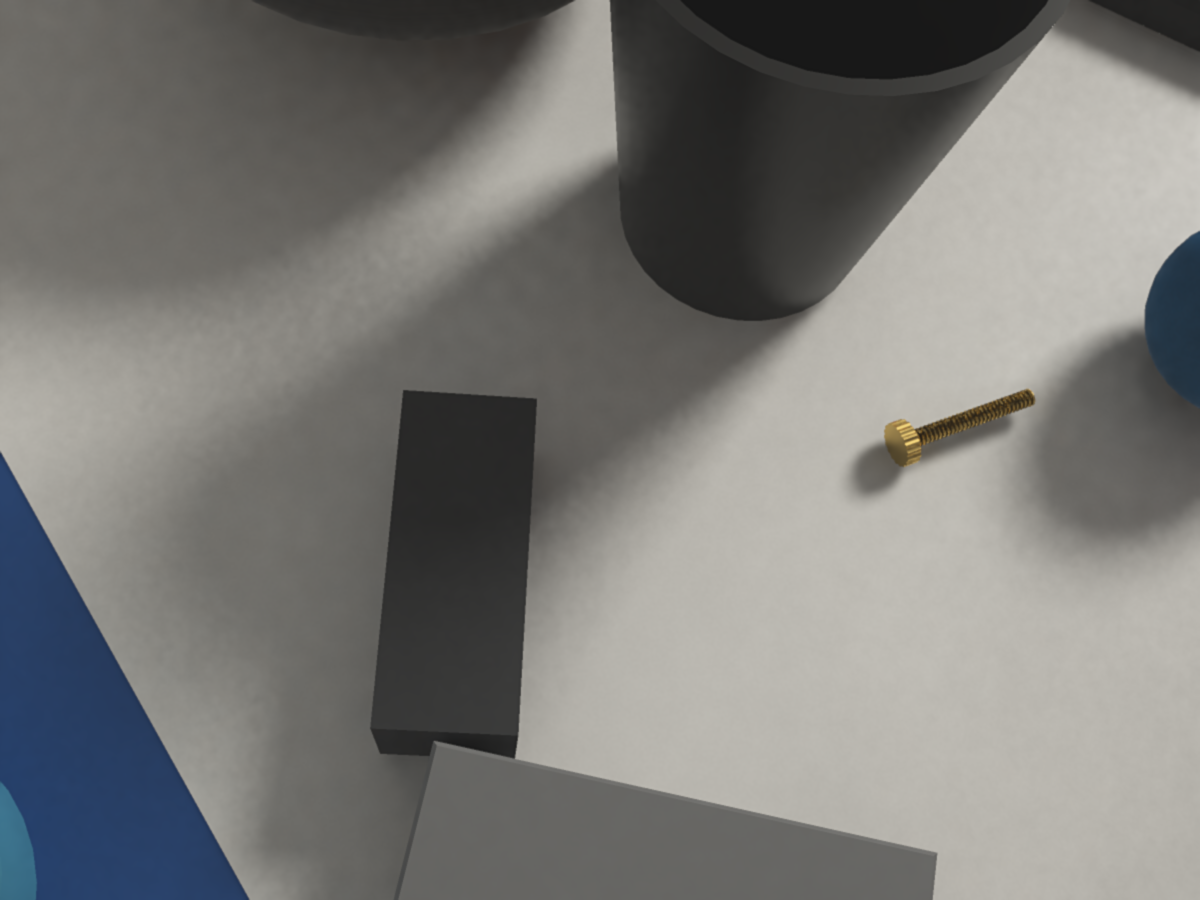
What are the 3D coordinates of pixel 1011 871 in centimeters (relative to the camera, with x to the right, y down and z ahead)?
(7.7, 7.9, 25.5)

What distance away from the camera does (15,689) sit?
25.2 cm

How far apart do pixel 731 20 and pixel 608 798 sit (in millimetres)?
162

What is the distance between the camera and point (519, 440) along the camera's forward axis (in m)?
0.25

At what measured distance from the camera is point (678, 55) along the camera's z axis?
0.697ft

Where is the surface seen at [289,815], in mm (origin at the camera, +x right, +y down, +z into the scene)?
(-57, 67, 248)

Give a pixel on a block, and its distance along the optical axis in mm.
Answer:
[456, 575], 241 mm

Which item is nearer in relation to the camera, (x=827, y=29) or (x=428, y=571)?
(x=428, y=571)

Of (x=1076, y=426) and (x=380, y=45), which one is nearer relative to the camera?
(x=1076, y=426)

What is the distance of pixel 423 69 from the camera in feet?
1.02

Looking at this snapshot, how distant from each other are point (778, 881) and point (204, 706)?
0.11 m

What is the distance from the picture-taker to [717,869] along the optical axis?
8.77 inches

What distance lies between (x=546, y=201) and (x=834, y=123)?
0.10 meters

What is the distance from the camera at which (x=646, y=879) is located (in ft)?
0.73

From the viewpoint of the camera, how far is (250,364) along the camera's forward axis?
281 millimetres

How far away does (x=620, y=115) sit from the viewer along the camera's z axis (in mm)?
256

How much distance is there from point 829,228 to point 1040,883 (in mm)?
129

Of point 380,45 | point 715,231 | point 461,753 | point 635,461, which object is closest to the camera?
point 461,753
